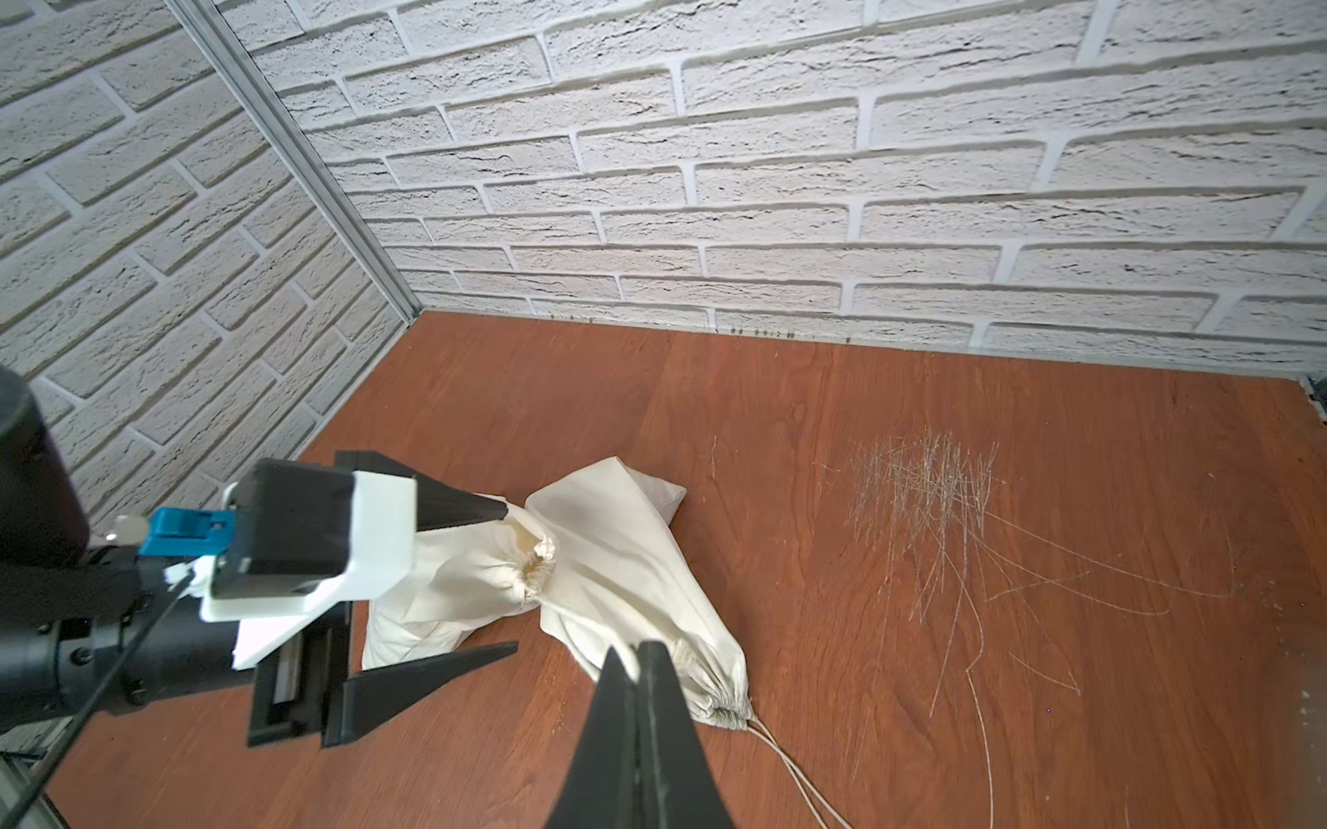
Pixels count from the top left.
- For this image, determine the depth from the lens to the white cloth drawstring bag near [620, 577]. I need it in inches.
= 15.2
